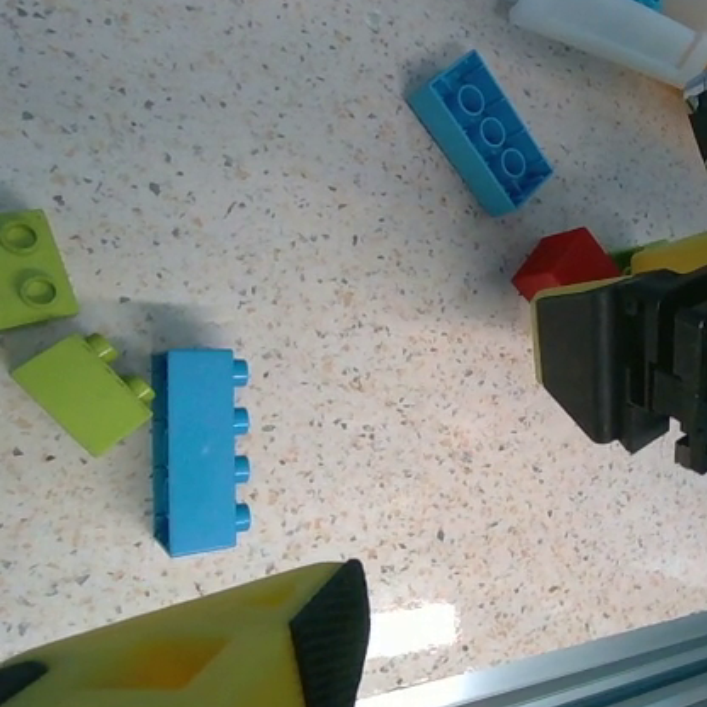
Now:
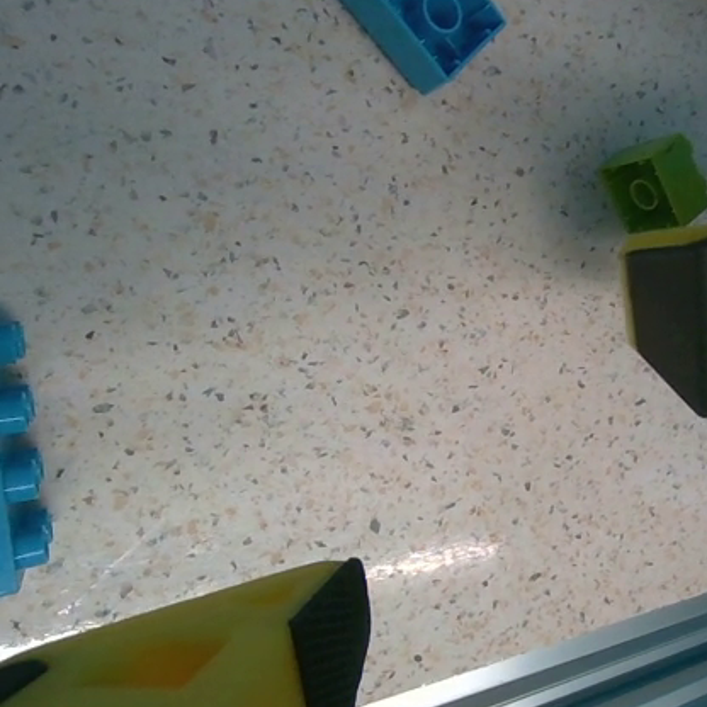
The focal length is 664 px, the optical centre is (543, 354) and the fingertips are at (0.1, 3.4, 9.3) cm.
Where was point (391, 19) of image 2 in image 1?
[481, 167]
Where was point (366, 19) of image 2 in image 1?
[459, 165]
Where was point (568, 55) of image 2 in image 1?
[586, 191]
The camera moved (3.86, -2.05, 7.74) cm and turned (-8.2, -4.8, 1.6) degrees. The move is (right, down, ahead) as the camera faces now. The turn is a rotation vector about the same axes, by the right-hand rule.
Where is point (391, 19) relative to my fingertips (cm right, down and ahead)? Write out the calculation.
Match in image 1: (481, 167)
Lens distortion: small
With the camera's turn undone = (481, 167) rotated by (8.2, 4.8, -1.6) degrees = (528, 62)
Shift in x = 528 - 391 = 137 px
Pixels from centre = 528 - 543 = -15 px
Depth = (focal length * move right - pixels from centre * move ahead) / shift = (664 * 3.86 - (-15) * 7.74) / 137 = (2563.04 - (-116.1)) / 137 = 2679.14 / 137 = 19.6 cm
Right of the camera = (x - centre x) * depth / focal length = (391 - 543) * 19.6 / 664 = -4.5 cm
Down from the camera = (y - centre y) * depth / focal length = (19 - 354) * 19.6 / 664 = -9.9 cm
Offset = (right, down, depth) - fingertips = (-4.5, -9.9, 19.6) - (0.1, 3.4, 9.3) = (-4.6, -13.3, 10.3) cm
Would closing now pinch that exact spot? no
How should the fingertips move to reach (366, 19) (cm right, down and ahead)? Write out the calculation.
Match in image 1: (459, 165)
Lens distortion: small
With the camera's turn undone = (459, 165) rotated by (8.2, 4.8, -1.6) degrees = (505, 61)
Shift in x = 505 - 366 = 139 px
Pixels from centre = 505 - 543 = -38 px
Depth = (focal length * move right - pixels from centre * move ahead) / shift = (664 * 3.86 - (-38) * 7.74) / 139 = (2563.04 - (-294.12)) / 139 = 2857.16 / 139 = 20.6 cm
Right of the camera = (x - centre x) * depth / focal length = (366 - 543) * 20.6 / 664 = -5.5 cm
Down from the camera = (y - centre y) * depth / focal length = (19 - 354) * 20.6 / 664 = -10.4 cm
Offset = (right, down, depth) - fingertips = (-5.5, -10.4, 20.6) - (0.1, 3.4, 9.3) = (-5.6, -13.8, 11.3) cm
Would closing now pinch that exact spot? no
